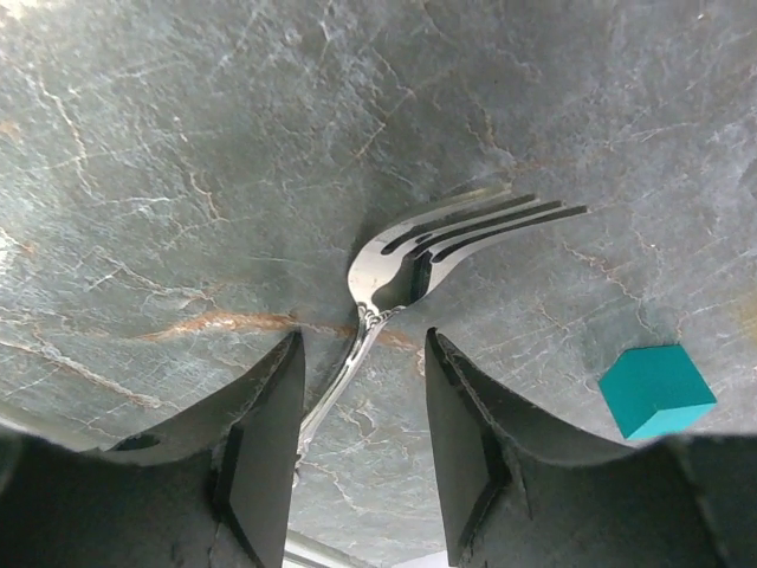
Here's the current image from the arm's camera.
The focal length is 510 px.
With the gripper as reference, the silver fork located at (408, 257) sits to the right.
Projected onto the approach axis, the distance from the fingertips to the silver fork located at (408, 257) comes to 0.6 cm.
